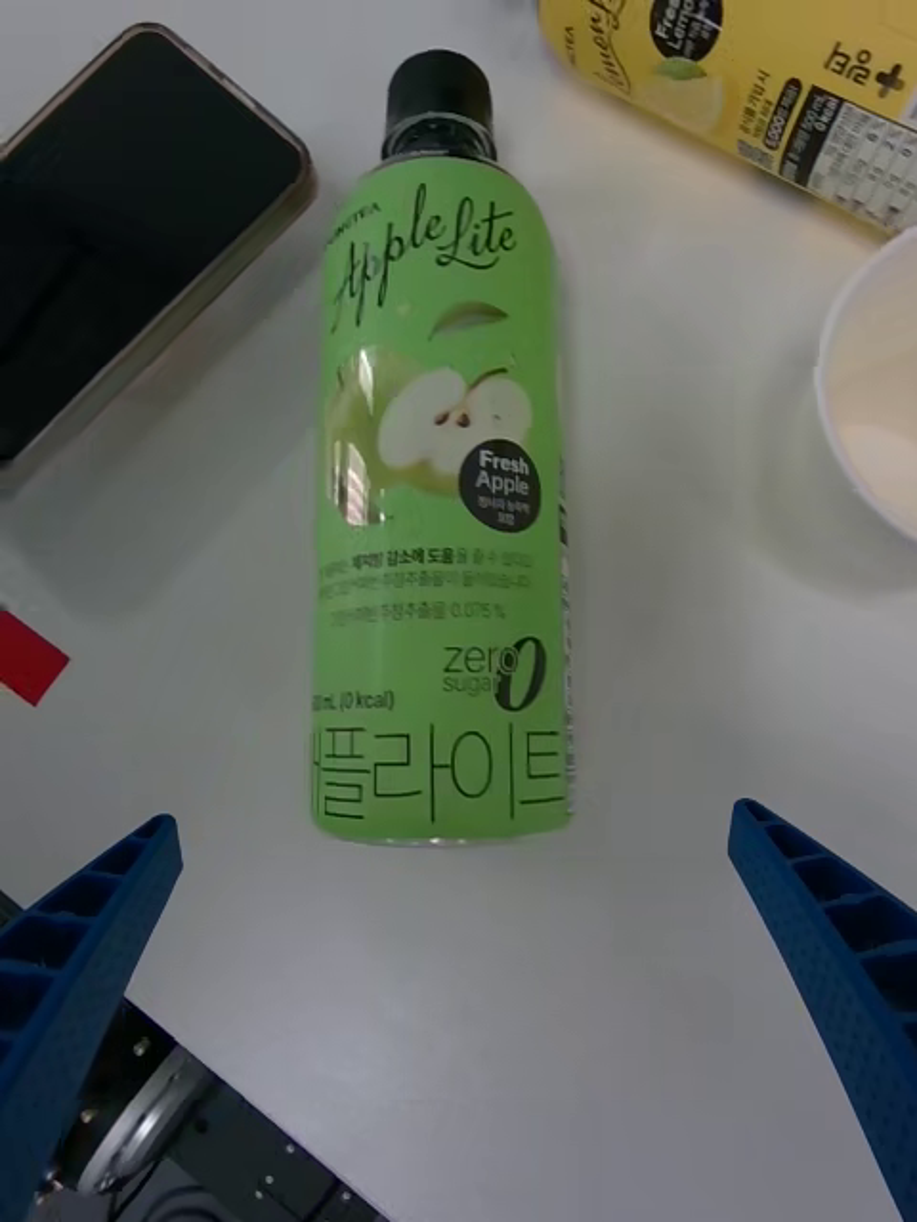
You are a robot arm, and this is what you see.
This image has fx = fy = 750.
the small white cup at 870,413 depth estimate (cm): 22
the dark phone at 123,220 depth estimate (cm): 21
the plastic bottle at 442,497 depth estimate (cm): 16
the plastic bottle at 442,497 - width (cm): 6
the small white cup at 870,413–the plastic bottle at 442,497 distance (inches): 6
